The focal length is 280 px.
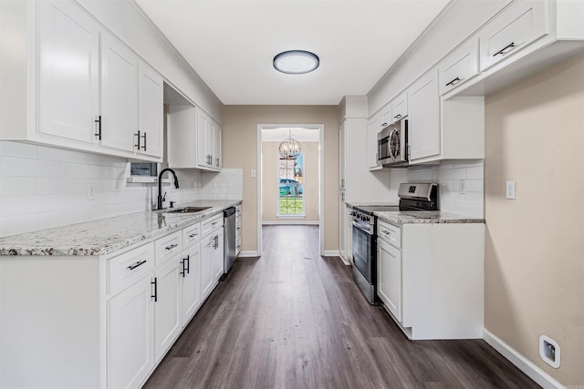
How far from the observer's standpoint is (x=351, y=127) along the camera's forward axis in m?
4.13

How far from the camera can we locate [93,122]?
1.62 meters

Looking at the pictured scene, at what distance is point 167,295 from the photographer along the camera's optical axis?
191cm

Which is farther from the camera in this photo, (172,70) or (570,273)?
(172,70)

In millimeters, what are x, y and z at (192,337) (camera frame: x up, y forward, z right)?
(-1100, 2180, -760)

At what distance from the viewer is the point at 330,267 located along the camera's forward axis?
159 inches

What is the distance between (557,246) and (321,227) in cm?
327

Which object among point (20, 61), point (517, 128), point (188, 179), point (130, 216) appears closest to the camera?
point (20, 61)

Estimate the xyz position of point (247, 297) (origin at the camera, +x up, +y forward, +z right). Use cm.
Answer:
(-108, 296, -46)

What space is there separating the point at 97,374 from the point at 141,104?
1761mm

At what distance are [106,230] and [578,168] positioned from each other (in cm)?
255

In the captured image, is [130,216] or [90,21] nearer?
[90,21]

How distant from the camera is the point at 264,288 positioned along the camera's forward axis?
3.22m

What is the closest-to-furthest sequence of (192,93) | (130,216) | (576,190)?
(576,190) < (130,216) < (192,93)

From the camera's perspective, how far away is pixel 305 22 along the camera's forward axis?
226cm

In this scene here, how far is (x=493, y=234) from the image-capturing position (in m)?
2.04

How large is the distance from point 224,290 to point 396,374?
1.98 metres

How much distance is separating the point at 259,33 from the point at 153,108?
109cm

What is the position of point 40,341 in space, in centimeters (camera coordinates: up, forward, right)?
(-65, 125, -110)

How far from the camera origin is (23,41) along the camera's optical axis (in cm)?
122

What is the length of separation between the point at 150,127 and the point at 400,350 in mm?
2551

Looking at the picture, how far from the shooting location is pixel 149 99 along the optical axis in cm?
227

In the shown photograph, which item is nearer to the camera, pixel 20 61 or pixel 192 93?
pixel 20 61
